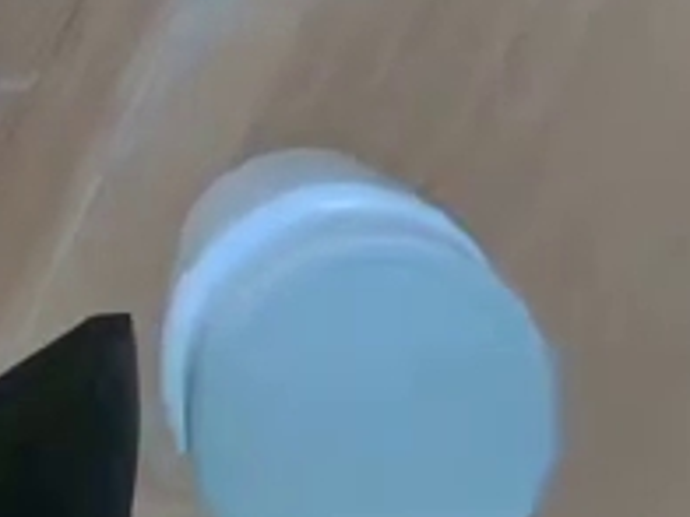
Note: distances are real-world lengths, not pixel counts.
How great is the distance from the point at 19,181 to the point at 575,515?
107mm

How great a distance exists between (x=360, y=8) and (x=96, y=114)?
0.044 metres

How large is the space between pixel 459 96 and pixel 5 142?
0.071m

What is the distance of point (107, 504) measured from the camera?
95 mm

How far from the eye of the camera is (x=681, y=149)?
0.619 feet

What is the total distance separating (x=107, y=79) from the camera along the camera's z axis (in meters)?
0.172

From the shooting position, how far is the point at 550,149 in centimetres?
18.5

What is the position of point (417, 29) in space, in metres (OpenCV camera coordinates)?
(0.011, -0.036, 0.178)

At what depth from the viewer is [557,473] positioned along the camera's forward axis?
0.196 metres

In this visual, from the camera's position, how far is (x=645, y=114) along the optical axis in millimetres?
186

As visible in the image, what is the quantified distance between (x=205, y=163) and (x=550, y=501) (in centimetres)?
8.1

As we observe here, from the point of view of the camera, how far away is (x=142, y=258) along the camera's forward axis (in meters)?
0.178

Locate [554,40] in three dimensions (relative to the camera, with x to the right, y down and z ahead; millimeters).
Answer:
(33, -35, 181)

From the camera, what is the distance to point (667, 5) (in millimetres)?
183
